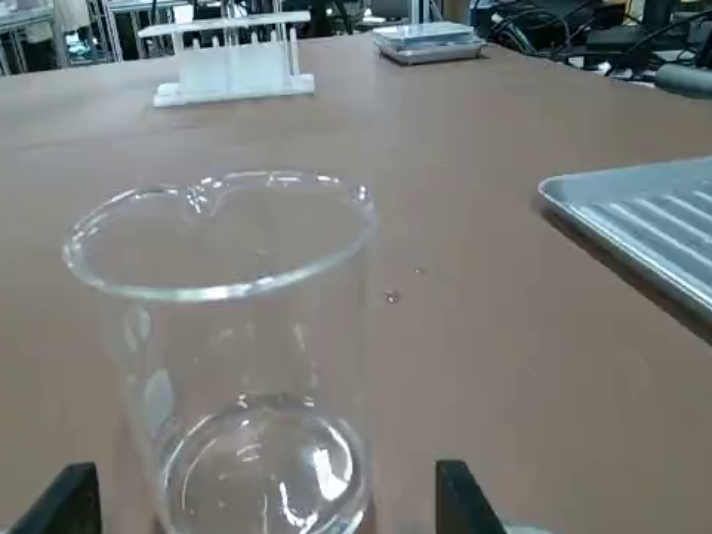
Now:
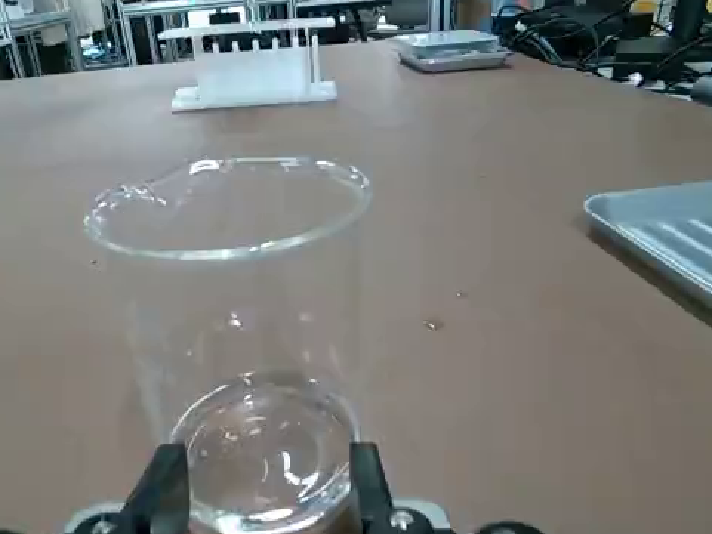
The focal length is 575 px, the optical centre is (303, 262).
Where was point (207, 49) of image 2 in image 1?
[188, 46]
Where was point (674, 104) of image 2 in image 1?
[638, 91]
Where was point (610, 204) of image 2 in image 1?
[564, 186]
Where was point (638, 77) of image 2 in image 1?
[607, 66]
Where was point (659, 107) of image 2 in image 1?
[623, 94]
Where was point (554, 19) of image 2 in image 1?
[528, 11]
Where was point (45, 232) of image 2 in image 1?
[31, 224]
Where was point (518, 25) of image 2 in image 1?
[495, 17]
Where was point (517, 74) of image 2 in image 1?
[491, 64]
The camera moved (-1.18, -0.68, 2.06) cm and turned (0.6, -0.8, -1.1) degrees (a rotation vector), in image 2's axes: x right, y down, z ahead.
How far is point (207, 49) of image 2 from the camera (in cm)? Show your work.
In image 1: (188, 46)
Lens distortion: small
Without the rotation = (188, 46) rotated by (-0.6, 0.8, 1.1) degrees = (201, 51)
Shift in x = 201 - 207 = -6 px, too small to triangulate
Depth by eye ≈ 75.8 cm
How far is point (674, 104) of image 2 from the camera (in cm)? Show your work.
In image 1: (638, 91)
Lens distortion: small
Without the rotation = (638, 91) rotated by (-0.6, 0.8, 1.1) degrees = (651, 103)
Shift in x = 651 - 674 = -23 px
Pixels from centre = 651 - 303 = 348 px
Depth = (focal length · move right - pixels from centre · move ahead) / shift = (575 · (-1.18) - 348 · 2.06) / (-23) = (-678.5 - 716.88) / (-23) = -1395.38 / (-23) = 60.7 cm
